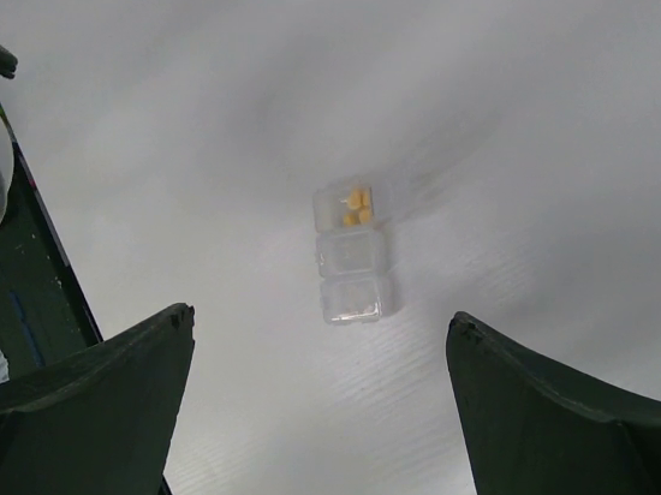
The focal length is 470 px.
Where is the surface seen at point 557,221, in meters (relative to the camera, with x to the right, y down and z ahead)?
(0.127, -0.014, 0.264)

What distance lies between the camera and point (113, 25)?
41.4 centimetres

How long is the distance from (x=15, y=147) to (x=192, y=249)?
243mm

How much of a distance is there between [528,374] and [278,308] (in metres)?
0.250

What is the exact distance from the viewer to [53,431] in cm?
7.4

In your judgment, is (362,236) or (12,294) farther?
(12,294)

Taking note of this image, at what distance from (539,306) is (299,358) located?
0.155m

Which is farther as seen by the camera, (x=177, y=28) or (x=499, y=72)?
(x=177, y=28)

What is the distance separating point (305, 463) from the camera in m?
0.313

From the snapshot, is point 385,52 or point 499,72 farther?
point 385,52

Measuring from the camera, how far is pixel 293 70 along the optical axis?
1.109 feet

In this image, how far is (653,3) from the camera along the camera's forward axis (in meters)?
0.254

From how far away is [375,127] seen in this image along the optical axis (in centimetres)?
31.1

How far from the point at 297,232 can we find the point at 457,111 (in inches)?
5.11

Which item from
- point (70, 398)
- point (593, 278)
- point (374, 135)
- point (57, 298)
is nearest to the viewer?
point (70, 398)

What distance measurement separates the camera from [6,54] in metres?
0.146

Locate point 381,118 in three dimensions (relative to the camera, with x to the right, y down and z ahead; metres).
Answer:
(0.033, -0.084, 0.310)

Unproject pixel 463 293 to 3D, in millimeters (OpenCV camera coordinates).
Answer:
(79, 28, 281)

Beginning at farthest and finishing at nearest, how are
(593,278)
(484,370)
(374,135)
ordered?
(374,135), (593,278), (484,370)

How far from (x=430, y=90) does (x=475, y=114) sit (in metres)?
0.033

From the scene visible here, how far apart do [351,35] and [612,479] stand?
12.37 inches

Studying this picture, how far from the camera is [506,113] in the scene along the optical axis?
27.9 cm

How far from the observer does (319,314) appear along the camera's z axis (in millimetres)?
317
